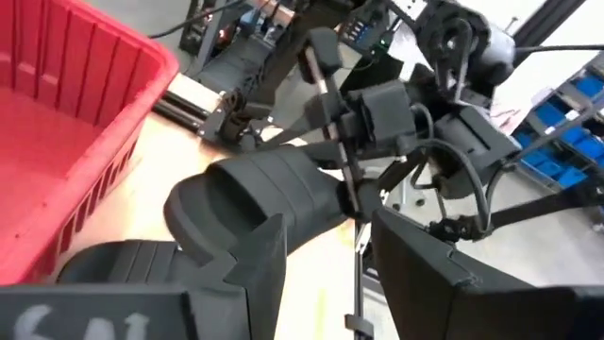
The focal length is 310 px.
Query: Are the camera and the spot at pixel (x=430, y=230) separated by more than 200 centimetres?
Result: No
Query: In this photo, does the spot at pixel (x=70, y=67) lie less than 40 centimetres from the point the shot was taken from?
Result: No
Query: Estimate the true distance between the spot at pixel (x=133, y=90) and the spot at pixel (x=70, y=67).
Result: Approx. 9.8 centimetres
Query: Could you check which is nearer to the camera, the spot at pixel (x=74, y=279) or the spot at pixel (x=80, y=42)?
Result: The spot at pixel (x=74, y=279)
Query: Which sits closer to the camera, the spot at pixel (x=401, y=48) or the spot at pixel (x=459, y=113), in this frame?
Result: The spot at pixel (x=459, y=113)
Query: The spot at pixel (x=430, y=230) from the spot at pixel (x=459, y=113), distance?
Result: Approx. 63.4 centimetres
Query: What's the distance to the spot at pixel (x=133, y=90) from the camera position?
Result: Approx. 49.5 centimetres
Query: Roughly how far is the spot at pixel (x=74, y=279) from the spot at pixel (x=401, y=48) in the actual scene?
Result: Approx. 208.6 centimetres
